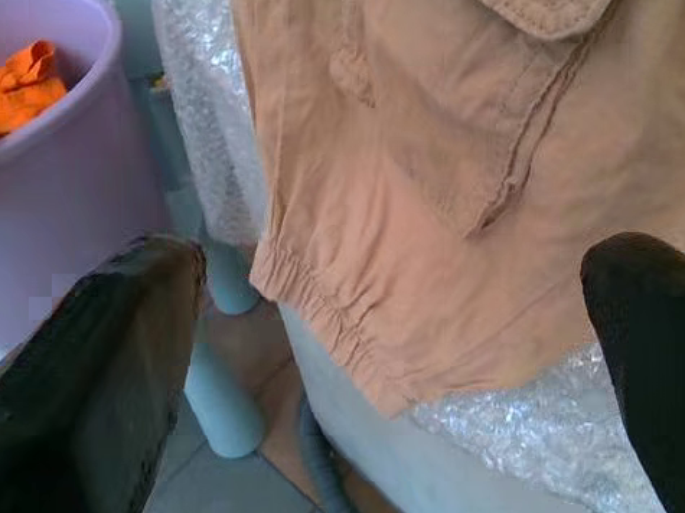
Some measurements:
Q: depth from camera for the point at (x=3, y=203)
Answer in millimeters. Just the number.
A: 429
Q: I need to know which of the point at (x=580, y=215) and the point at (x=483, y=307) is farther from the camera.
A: point at (x=483, y=307)
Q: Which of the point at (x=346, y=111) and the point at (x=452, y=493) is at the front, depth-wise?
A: point at (x=346, y=111)
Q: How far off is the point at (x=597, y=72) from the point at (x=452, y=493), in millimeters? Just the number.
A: 475
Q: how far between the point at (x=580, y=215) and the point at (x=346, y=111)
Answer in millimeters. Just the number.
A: 106
